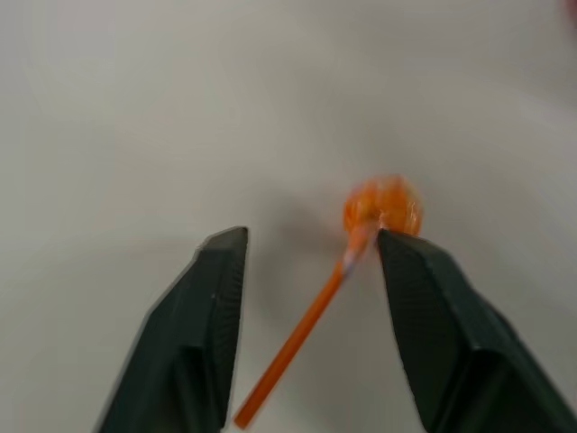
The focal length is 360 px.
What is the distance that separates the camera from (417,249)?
77mm

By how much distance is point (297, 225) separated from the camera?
0.119m

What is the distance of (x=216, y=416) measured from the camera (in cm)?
6.9

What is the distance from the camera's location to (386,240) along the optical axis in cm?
9.4

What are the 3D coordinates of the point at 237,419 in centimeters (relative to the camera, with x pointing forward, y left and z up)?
(7.2, 1.0, -4.1)

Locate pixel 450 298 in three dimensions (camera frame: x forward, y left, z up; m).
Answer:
(0.065, -0.029, -0.015)

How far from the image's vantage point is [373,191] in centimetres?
11.4

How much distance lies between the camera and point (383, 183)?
0.424 ft

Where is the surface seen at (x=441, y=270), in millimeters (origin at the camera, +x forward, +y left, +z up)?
(71, -31, -10)

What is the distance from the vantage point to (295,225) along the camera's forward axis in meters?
0.119

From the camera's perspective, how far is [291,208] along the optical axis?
0.400ft

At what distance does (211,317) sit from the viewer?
6.4cm
